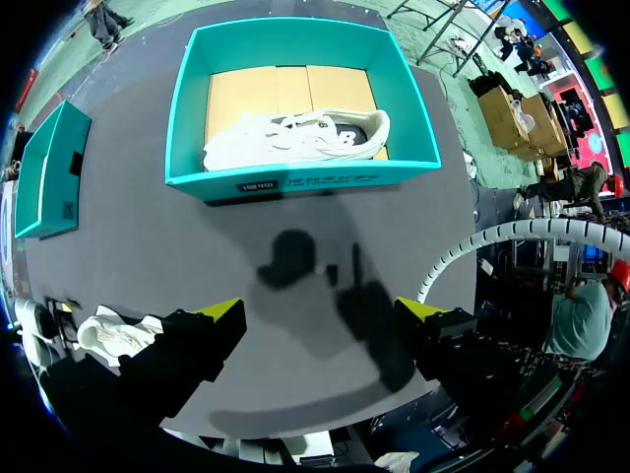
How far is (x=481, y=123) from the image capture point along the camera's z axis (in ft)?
4.929

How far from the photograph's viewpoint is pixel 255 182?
0.255 metres

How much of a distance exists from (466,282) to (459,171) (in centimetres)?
29.5

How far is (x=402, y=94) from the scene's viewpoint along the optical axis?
29.6cm

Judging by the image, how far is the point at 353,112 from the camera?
0.283 meters

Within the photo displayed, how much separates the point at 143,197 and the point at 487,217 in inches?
88.29

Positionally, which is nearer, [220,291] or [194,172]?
[194,172]

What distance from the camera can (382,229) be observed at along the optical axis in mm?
390

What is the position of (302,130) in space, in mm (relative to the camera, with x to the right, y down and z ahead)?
(-23, -132, 266)

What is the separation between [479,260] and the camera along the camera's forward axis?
1.400m

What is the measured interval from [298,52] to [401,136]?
0.879 ft

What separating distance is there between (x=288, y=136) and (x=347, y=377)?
0.477m

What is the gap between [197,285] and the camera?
0.316 metres

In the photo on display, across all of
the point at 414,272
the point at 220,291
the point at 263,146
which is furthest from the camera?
the point at 414,272

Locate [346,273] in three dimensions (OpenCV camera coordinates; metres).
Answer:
(0.050, 0.085, 0.373)

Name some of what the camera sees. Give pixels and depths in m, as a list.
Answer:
- white shoe (296, 138): 0.258 m

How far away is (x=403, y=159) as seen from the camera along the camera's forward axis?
0.344 meters

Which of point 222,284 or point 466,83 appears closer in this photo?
point 222,284
